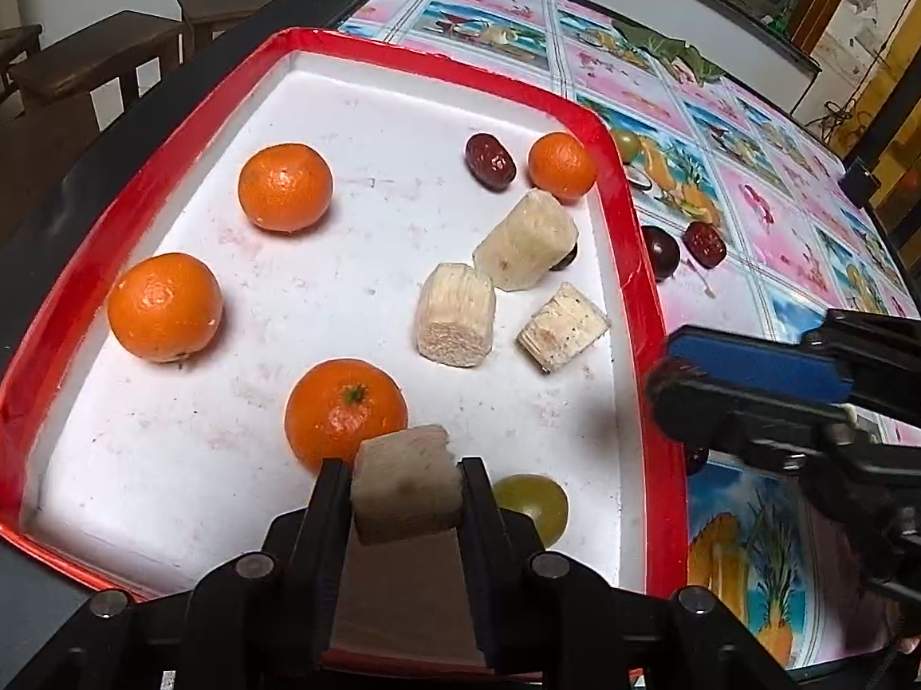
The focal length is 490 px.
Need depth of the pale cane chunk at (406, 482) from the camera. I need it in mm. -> Approximately 106 millimeters.
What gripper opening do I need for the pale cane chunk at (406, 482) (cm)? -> Something like 2.5 centimeters.
